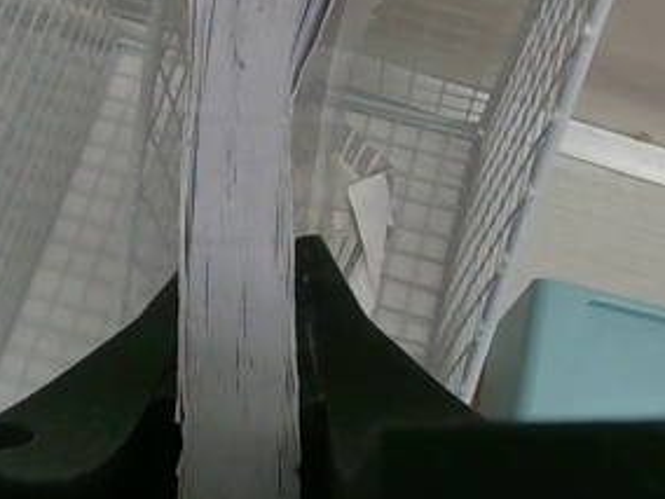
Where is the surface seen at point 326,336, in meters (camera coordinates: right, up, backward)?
(-0.001, -0.009, -0.102)

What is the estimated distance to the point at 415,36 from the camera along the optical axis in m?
0.408

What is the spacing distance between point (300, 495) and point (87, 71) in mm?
361

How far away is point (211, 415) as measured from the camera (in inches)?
3.53

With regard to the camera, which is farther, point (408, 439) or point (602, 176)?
point (602, 176)

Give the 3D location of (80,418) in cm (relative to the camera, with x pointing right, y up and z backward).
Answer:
(-2.1, -1.4, -8.0)

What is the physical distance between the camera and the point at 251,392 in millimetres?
91

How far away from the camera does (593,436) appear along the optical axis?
0.035 metres

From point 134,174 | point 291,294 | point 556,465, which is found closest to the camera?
point 556,465

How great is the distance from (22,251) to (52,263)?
0.095ft

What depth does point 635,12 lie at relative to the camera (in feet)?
1.208

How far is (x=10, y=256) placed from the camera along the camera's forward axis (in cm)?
38.3

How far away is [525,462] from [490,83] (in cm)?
41.2

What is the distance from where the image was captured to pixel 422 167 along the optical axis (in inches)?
17.30

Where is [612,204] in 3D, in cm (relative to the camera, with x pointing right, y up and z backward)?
(13.1, 2.2, -44.0)

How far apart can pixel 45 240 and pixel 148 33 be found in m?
0.109

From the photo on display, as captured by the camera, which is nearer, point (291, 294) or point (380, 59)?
point (291, 294)

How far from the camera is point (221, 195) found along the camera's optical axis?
98mm

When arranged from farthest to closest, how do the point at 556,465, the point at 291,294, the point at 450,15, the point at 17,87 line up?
the point at 450,15 → the point at 17,87 → the point at 291,294 → the point at 556,465

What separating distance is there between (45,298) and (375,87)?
18.3cm

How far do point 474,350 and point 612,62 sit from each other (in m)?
0.217

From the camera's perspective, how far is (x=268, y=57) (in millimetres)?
102

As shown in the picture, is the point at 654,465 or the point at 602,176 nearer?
the point at 654,465
